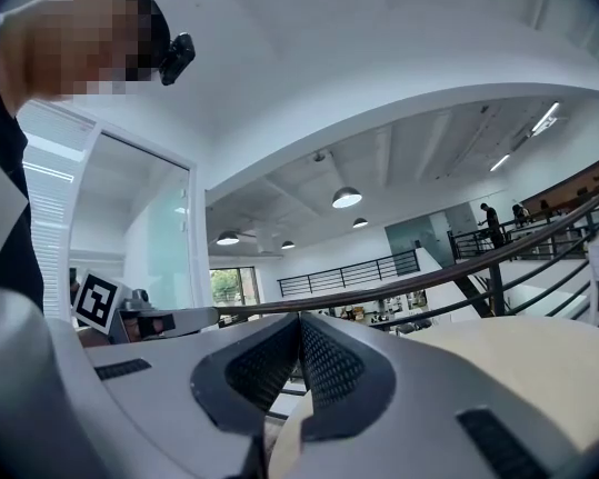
Measure the point at (446, 263) to the point at (221, 226), straight line. Use m. Return JSON.
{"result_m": 8.00}
The point at (332, 219) — depth? Use m. Return JSON.
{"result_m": 6.49}
What is the depth value of the point at (203, 123)? Use m. Return JSON.
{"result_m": 1.55}
How far are the point at (455, 232) and the point at (332, 219) from each other? Use m. Return JSON.
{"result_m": 4.85}
If I'm looking through this camera, how far away is the point at (173, 163)? Use m. Return JSON.
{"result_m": 1.23}
Looking at this photo, what's the depth of the point at (446, 263)? Use m. Return JSON.
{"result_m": 5.09}
From this vantage point, how far off is the point at (221, 226)? Use m. Return JSON.
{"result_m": 4.89}
